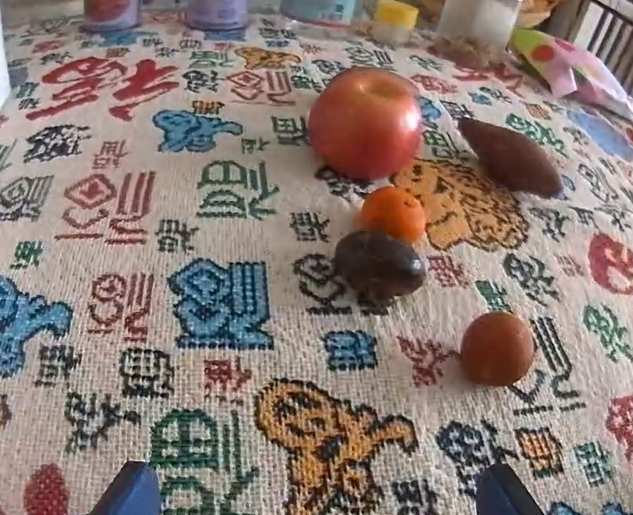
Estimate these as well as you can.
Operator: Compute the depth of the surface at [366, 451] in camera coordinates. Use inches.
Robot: 6.5in
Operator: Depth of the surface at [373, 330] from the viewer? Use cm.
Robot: 20.5cm
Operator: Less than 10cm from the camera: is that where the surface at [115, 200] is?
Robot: No
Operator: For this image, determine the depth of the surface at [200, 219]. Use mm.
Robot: 240mm
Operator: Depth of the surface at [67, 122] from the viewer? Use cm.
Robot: 29.4cm
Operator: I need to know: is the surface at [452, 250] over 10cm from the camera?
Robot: Yes
